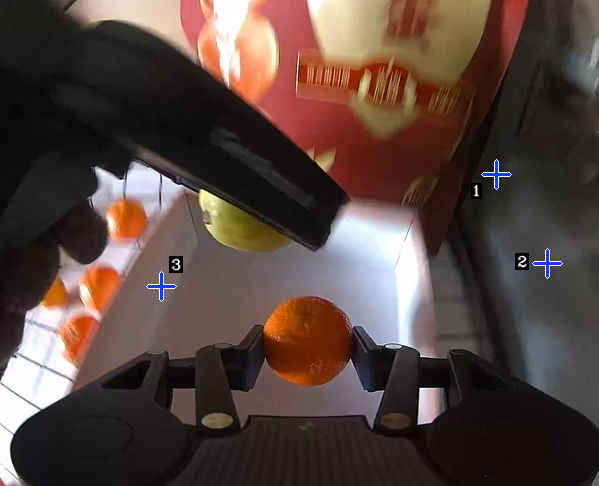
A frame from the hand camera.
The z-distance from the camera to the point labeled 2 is 0.141 metres.
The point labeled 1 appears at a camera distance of 0.212 metres.
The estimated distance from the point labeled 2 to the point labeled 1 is 0.101 metres.
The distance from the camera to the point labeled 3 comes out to 0.216 metres.
